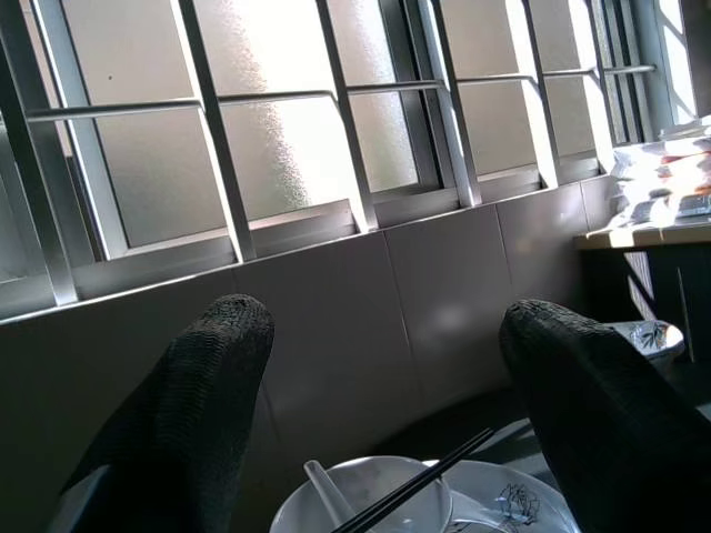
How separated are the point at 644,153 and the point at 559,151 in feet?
0.561

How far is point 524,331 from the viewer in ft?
0.299

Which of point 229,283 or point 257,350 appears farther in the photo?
point 229,283

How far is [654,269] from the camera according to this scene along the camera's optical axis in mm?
645

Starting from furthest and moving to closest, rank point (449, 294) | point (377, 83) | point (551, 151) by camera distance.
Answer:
point (551, 151), point (377, 83), point (449, 294)

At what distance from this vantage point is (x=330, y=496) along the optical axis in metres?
0.360

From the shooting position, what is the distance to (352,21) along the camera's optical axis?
691mm

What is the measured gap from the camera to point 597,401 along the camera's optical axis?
0.218 ft

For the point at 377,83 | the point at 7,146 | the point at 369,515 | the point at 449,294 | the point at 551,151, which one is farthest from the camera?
the point at 551,151

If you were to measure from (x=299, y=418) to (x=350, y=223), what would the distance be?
0.275m

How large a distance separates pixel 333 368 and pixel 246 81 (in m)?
0.394

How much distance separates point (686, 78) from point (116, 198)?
42.83 inches

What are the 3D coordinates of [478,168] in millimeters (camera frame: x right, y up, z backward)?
(210, 172, -795)

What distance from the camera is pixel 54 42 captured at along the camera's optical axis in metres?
0.543

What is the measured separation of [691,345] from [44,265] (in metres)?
0.805

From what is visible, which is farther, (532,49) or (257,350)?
(532,49)

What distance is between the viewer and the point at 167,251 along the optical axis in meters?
0.532

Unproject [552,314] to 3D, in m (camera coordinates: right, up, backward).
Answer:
(0.037, -0.010, -0.087)

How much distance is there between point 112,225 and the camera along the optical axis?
553 mm

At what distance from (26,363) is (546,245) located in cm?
68.1

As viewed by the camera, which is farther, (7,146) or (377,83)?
(377,83)

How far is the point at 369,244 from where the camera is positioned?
563 mm

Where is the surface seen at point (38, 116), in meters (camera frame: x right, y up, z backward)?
(-0.328, 0.153, -0.459)
